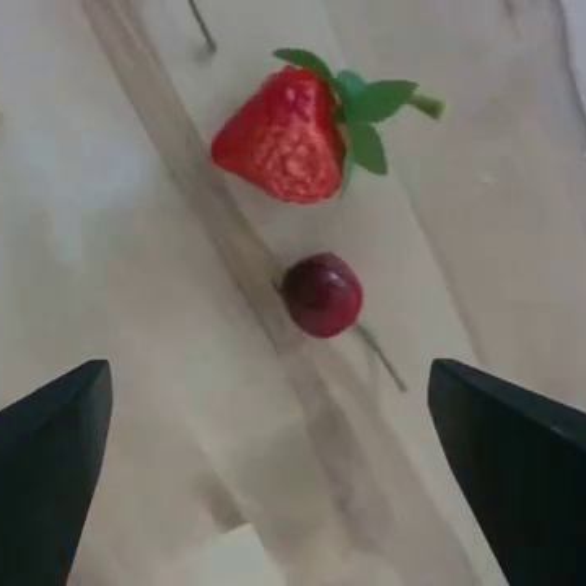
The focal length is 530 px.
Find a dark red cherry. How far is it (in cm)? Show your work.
Position in the image: (323, 293)
Edge pixels: (305, 258), (342, 332)
Size in pixels = sqrt((342 - 305)**2 + (332 - 258)**2) = 83 px
Real size ~ 2.2 cm
Distance from the camera = focal length * real size / size in pixels = 530 * 2.2 / 83 = 14.0 cm
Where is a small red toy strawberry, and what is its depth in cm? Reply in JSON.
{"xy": [290, 134], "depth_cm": 12.0}
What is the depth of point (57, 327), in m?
0.154
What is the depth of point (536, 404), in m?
0.084
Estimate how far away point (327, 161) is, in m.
0.122
